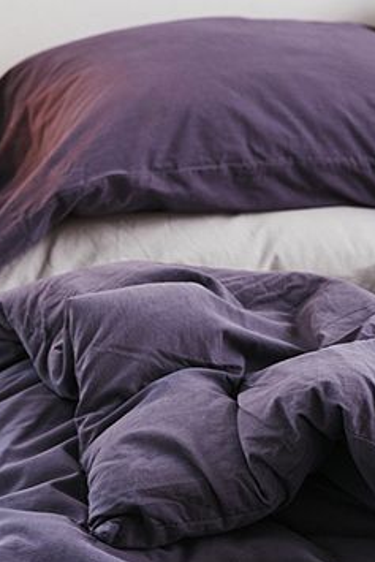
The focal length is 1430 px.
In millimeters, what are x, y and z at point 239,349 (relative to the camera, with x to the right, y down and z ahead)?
(50, 65, 1372)

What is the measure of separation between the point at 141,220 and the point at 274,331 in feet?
1.32

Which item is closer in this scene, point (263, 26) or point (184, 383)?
point (184, 383)

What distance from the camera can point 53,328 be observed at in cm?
144

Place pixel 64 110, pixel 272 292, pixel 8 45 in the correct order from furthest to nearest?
pixel 8 45
pixel 64 110
pixel 272 292

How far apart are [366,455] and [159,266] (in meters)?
0.42

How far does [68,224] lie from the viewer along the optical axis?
178 centimetres

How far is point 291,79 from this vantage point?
71.5 inches

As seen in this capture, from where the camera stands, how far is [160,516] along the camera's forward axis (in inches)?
46.4

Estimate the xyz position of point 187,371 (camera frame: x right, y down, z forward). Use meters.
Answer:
(0.00, 0.08, 1.32)

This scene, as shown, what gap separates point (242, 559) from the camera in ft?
3.89

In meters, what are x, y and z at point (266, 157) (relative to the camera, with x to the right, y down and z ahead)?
(0.10, -0.15, 1.77)

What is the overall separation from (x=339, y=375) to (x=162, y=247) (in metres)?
0.58

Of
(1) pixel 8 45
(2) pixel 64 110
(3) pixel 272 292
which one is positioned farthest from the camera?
(1) pixel 8 45

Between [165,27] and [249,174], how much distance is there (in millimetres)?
337

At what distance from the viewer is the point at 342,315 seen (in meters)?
1.41

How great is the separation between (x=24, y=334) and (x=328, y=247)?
0.45 metres

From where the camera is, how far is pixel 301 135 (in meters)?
1.78

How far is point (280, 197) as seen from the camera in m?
1.78

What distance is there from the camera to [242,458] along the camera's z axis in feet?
3.93

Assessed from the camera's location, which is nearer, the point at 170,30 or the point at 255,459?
the point at 255,459

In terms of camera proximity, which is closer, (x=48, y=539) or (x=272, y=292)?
(x=48, y=539)

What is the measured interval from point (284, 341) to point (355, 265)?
1.23ft
